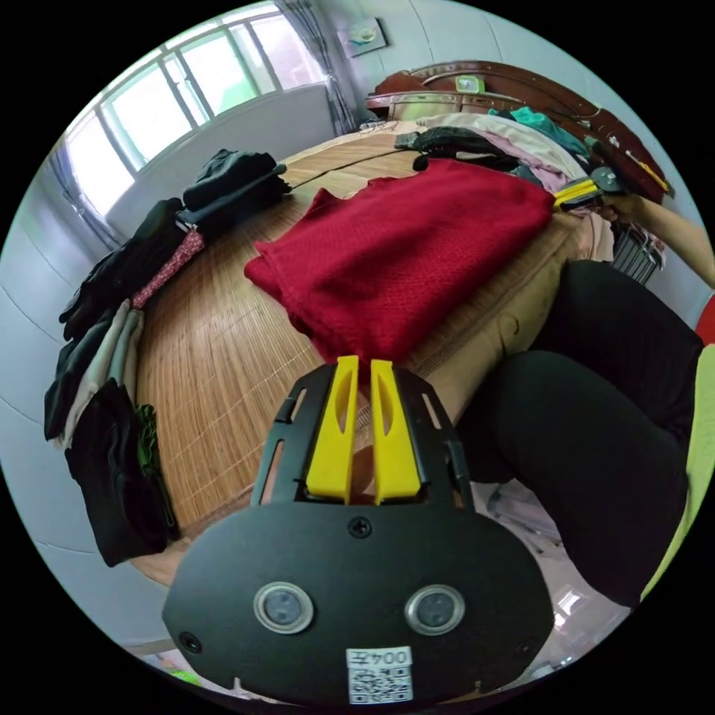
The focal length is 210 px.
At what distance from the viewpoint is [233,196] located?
518mm

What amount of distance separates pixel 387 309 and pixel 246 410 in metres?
0.248

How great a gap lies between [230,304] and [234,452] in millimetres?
319

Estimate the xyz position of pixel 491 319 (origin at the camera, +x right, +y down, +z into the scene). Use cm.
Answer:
(19.3, -6.7, 27.2)

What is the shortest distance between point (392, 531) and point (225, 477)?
1.021ft

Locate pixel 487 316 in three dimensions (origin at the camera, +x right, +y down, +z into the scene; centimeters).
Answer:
(18.6, -7.1, 27.2)

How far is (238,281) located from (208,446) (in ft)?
1.224

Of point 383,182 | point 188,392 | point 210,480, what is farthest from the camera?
point 383,182

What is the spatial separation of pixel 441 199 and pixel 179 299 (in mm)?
767

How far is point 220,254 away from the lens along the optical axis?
549 mm

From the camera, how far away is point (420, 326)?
0.803 feet

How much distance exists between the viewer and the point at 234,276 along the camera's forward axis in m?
0.454

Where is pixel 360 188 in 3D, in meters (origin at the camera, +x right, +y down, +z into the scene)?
(-0.002, -0.572, 0.543)

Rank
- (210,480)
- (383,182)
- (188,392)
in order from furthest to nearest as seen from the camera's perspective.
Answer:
(383,182) > (188,392) > (210,480)

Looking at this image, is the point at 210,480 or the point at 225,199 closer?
the point at 210,480

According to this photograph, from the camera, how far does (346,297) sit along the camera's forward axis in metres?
0.263

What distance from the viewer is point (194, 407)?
311 mm

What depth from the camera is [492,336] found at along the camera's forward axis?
27.3 centimetres

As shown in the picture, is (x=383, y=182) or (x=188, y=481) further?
(x=383, y=182)

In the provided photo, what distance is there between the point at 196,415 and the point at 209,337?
6.64 inches

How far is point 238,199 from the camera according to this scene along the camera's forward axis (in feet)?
1.767

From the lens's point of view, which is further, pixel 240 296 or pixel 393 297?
pixel 240 296

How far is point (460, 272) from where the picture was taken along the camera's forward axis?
0.826 feet
